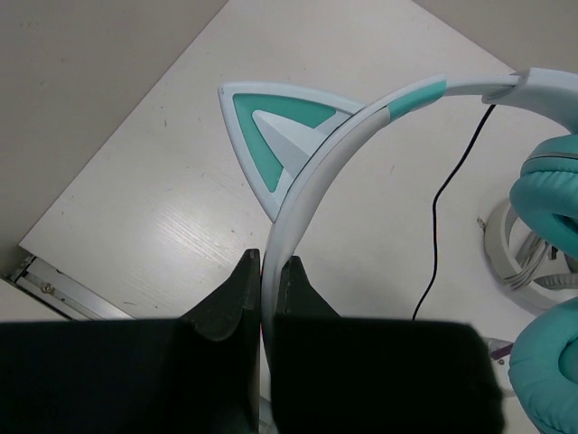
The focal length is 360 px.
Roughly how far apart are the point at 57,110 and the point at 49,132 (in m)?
0.03

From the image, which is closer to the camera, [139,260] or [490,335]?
[139,260]

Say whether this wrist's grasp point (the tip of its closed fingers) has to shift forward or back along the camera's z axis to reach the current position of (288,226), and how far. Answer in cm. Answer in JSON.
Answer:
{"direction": "back", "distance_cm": 2.5}

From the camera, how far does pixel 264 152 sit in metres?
0.13

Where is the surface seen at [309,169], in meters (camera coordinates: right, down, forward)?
(0.007, -0.017, 0.122)

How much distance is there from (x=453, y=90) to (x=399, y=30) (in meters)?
0.59

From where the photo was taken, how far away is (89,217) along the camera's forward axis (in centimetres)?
46.0

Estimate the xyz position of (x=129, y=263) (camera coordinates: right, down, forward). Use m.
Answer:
(-0.206, 0.056, 0.457)

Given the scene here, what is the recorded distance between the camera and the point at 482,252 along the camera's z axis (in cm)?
55.3

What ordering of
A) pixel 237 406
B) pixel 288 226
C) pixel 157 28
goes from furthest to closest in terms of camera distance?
pixel 157 28
pixel 288 226
pixel 237 406

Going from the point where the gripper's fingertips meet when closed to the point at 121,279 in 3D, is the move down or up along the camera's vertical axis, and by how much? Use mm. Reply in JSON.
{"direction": "down", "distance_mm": 59}

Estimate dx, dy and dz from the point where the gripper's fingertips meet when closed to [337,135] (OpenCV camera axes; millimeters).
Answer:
(23, -46, -29)

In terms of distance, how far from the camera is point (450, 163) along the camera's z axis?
0.58 m

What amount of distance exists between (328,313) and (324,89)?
53.6 cm

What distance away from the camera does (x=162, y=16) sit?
437 mm

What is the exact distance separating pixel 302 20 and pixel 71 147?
1.342 ft

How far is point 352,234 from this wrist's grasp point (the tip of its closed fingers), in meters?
0.39

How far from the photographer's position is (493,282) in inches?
21.48

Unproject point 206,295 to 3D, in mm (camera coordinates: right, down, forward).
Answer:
(-109, 98, 466)

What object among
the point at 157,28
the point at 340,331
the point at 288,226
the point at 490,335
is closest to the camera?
the point at 340,331

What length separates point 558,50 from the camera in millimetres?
579

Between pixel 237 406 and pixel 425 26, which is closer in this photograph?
pixel 237 406

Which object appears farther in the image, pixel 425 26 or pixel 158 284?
pixel 425 26

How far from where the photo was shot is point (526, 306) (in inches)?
21.53

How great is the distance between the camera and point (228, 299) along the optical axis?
94mm

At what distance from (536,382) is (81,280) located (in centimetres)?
46.9

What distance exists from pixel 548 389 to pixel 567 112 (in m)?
0.11
